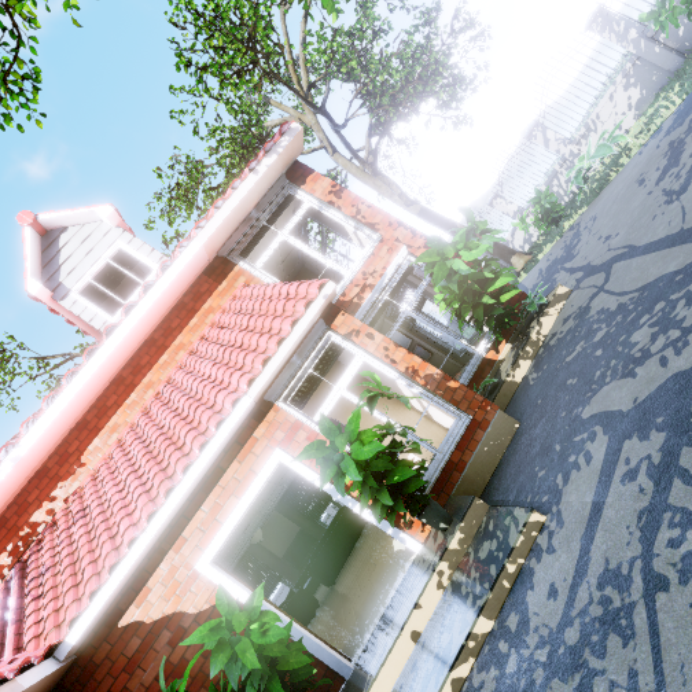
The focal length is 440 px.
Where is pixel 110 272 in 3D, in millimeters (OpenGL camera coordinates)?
(-4783, 1457, -9030)

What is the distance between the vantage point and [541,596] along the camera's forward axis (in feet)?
10.0

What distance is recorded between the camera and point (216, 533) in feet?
17.5

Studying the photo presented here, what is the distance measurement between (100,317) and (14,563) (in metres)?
4.44

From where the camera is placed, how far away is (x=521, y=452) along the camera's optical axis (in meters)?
5.28

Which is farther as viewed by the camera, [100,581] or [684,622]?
[100,581]

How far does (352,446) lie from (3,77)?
8.71 metres

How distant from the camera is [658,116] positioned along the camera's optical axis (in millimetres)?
10364

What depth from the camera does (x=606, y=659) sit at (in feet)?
7.20

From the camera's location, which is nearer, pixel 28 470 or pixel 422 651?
pixel 422 651

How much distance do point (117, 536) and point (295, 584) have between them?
1161cm

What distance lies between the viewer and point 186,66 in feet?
33.1

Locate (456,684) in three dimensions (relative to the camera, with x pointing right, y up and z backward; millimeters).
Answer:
(865, -2655, -3245)

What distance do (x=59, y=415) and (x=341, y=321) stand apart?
502cm

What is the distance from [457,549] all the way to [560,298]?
5.24 metres

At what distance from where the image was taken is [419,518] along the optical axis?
191 inches

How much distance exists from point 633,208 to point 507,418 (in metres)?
4.41

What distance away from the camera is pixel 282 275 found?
41.9 feet

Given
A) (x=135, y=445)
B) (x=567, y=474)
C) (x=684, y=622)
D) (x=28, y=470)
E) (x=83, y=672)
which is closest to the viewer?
(x=684, y=622)

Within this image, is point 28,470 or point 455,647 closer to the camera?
point 455,647

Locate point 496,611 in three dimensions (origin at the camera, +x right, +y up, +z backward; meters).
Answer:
(1.23, -2.17, -3.43)

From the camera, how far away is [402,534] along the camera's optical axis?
539 centimetres

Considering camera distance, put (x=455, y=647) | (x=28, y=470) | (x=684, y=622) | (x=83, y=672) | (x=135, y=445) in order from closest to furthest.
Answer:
(x=684, y=622), (x=455, y=647), (x=83, y=672), (x=135, y=445), (x=28, y=470)
